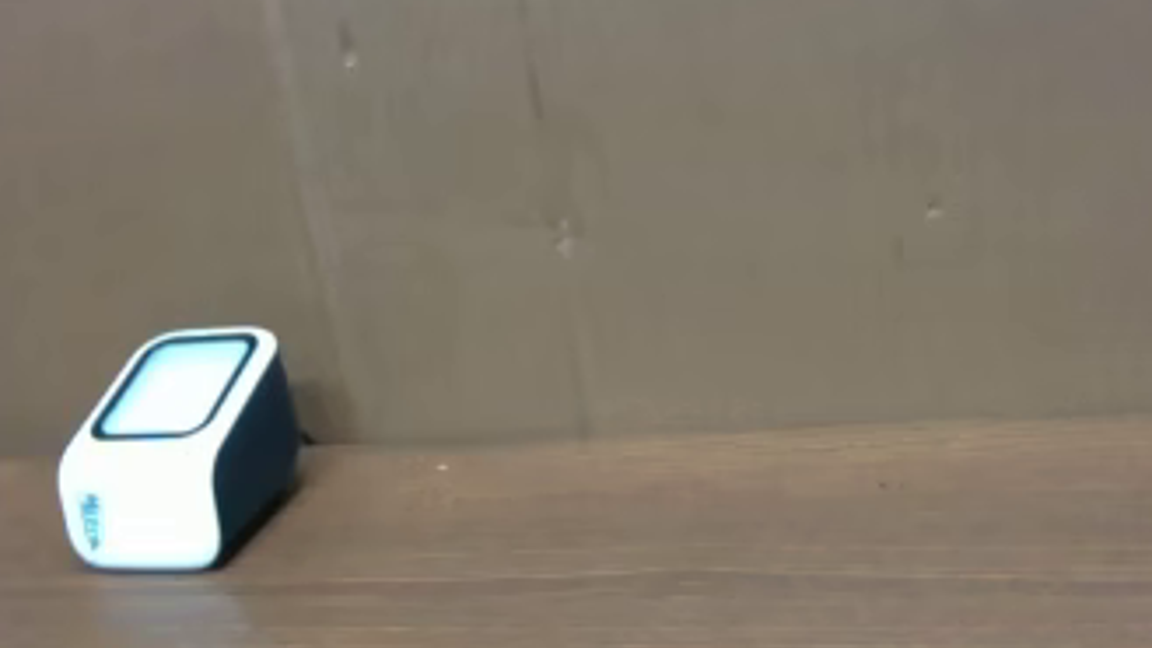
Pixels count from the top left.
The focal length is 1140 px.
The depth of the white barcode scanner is 556 millimetres.
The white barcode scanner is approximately 115 millimetres in width.
